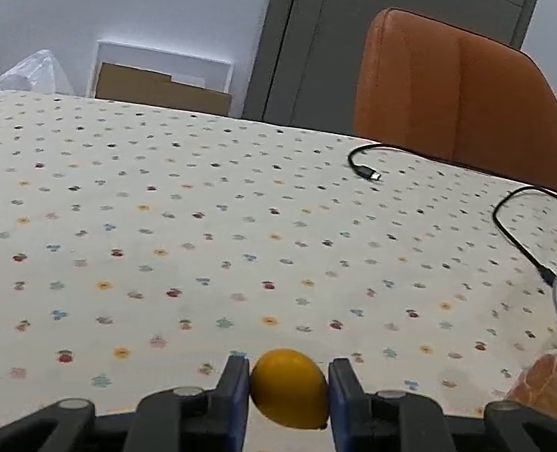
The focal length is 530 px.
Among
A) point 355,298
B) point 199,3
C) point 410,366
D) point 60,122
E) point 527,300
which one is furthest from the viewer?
point 199,3

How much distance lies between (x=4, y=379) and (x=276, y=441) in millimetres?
118

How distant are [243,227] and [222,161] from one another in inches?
4.20

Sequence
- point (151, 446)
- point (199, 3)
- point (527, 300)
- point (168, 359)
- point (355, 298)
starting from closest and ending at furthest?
point (151, 446), point (168, 359), point (355, 298), point (527, 300), point (199, 3)

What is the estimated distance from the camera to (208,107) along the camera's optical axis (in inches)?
66.35

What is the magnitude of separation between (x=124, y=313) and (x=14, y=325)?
0.056 m

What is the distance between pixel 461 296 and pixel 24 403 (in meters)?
0.271

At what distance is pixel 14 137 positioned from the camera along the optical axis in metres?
0.393

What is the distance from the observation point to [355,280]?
326mm

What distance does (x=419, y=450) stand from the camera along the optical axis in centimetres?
7.8

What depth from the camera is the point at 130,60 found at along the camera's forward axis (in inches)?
64.05

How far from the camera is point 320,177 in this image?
0.457 metres

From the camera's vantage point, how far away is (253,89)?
5.647ft

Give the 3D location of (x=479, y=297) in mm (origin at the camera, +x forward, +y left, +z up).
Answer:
(337, -137, -48)

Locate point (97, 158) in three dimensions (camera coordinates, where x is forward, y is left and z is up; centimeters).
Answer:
(39.3, 14.2, 5.3)

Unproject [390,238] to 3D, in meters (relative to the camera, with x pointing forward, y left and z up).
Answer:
(0.382, -0.083, -0.009)

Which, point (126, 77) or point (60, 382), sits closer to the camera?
point (60, 382)

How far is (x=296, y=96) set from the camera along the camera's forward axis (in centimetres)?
174.6

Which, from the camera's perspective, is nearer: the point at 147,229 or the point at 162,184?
the point at 147,229

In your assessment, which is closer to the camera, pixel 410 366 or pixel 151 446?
pixel 151 446

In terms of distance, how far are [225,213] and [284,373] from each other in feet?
0.777

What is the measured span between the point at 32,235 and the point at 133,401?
135mm

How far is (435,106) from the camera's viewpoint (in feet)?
2.323
